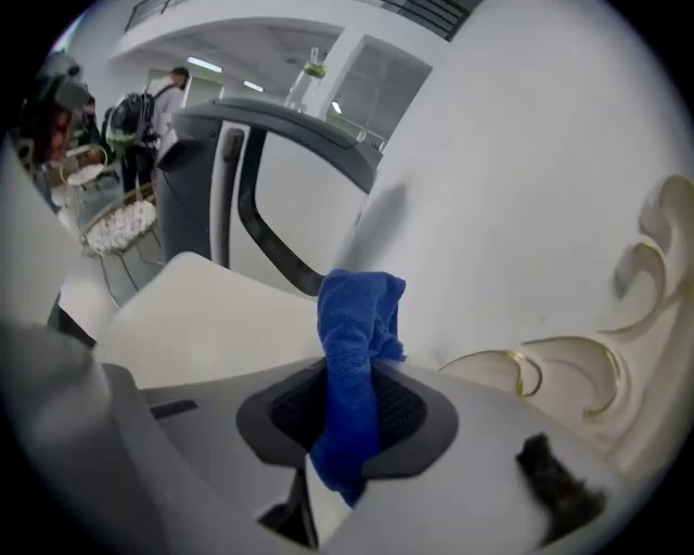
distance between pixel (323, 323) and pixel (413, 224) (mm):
368
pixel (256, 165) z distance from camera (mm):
271
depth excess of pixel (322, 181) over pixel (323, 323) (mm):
217
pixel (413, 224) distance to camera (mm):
382
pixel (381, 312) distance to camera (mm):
113
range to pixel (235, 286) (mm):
265
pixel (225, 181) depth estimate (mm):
285
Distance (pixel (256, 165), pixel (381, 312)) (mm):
366
